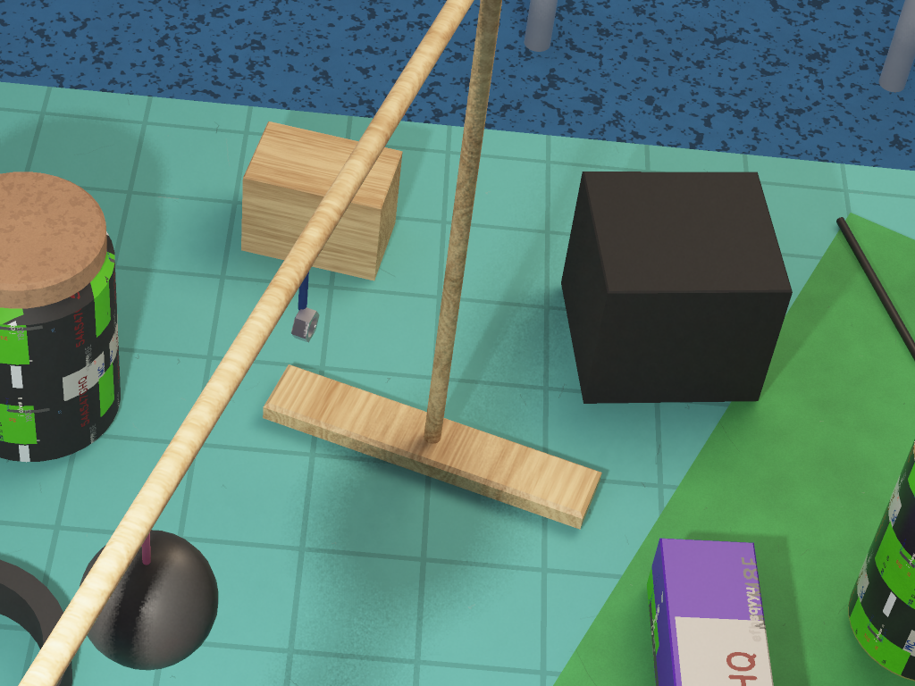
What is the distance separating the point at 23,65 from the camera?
2.018 meters

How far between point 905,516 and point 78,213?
376mm

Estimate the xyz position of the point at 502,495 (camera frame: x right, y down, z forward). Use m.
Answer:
(0.021, 0.071, 0.930)

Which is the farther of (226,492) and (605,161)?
(605,161)

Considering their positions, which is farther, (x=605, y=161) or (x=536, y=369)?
(x=605, y=161)

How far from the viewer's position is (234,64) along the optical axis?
2.050 m

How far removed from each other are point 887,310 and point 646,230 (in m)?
0.164

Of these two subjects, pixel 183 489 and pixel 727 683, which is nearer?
pixel 727 683

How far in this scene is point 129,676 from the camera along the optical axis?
853 millimetres

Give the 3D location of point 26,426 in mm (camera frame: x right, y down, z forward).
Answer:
(-193, 37, 899)

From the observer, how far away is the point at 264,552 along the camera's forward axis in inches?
35.57

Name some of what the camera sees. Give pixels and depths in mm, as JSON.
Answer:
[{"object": "nut", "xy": [305, 324], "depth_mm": 628}, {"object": "block", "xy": [298, 188], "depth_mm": 990}]

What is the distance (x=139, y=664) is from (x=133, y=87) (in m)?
1.507

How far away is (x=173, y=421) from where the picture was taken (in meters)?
0.950

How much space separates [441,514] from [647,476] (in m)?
0.103

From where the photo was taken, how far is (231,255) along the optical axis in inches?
40.46

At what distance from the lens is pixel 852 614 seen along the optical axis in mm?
898

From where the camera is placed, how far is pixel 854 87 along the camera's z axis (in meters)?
2.120
